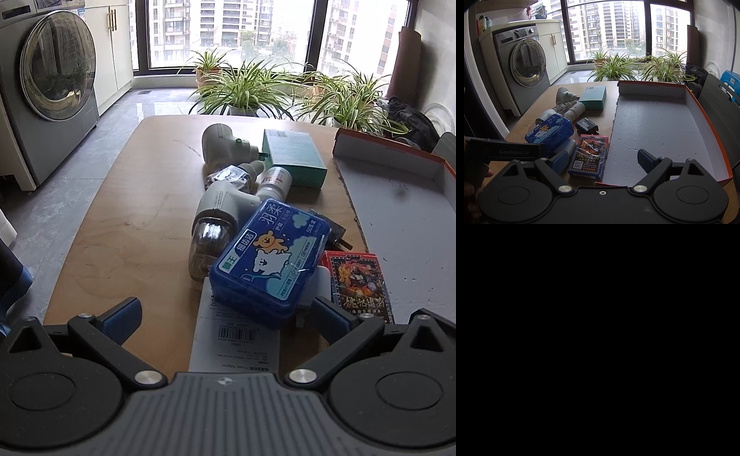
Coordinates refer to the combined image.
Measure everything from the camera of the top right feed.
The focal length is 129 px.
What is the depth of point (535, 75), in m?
1.100
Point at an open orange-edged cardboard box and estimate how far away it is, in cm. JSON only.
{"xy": [659, 124], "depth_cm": 29.4}
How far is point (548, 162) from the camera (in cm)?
9.3
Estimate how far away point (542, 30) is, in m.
1.119
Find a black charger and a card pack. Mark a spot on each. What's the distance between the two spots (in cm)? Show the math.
Black charger: pixel (586, 127), depth ~ 28.4 cm
Card pack: pixel (590, 157), depth ~ 22.4 cm
Difference in the image plane ~ 5.3 cm
Depth difference = 28.4 - 22.4 = 6.0 cm
Distance = sqrt(difference in the image plane**2 + depth difference**2) = sqrt(5.3**2 + 6.0**2) = 8.0 cm
